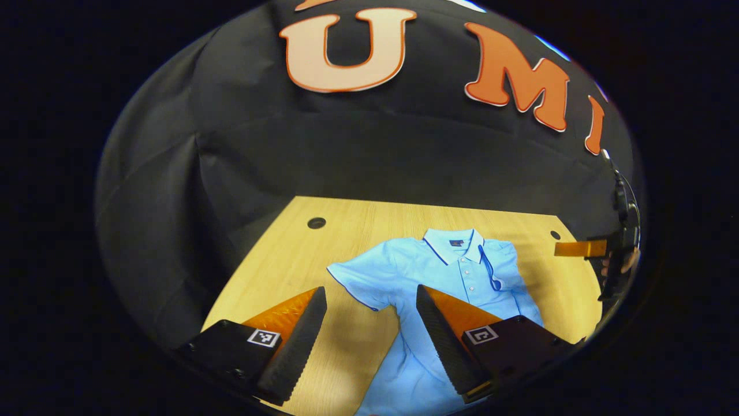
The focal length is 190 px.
Along the camera's viewing axis, the light blue polo shirt at (455, 272) is 360 millimetres out.
In terms of distance to the camera, between the spot at (327, 231) and the spot at (387, 282) the larger belongs to the spot at (327, 231).
From where the picture was taken, the wooden table at (288, 260) is about 408 millimetres away.
Measured point to point, the light blue polo shirt at (455, 272) and the wooden table at (288, 260) are 392 millimetres apart.
Comparing how far the spot at (444, 318) and the spot at (426, 197) are from the camera, the nearer is the spot at (444, 318).
